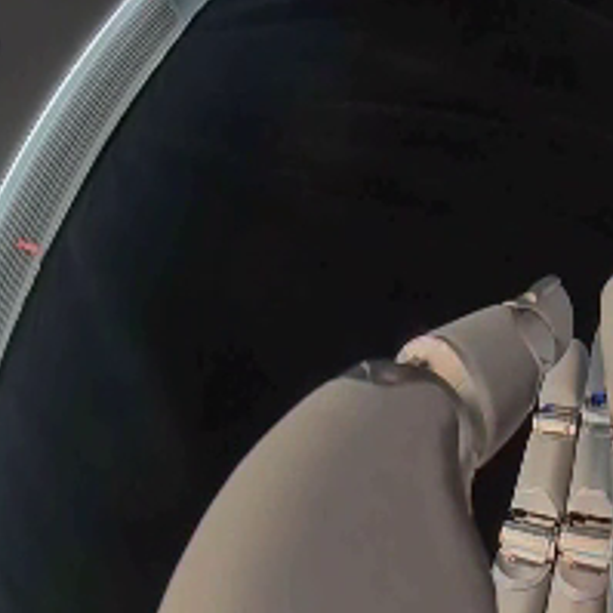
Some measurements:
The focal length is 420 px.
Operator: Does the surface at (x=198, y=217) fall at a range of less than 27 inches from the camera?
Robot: Nope.
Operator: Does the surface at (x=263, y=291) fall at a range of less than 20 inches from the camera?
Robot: Nope.
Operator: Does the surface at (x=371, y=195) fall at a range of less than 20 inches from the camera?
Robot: Nope.
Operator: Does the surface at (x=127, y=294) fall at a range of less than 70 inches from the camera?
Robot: Yep.
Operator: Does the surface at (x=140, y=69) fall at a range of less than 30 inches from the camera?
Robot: Nope.
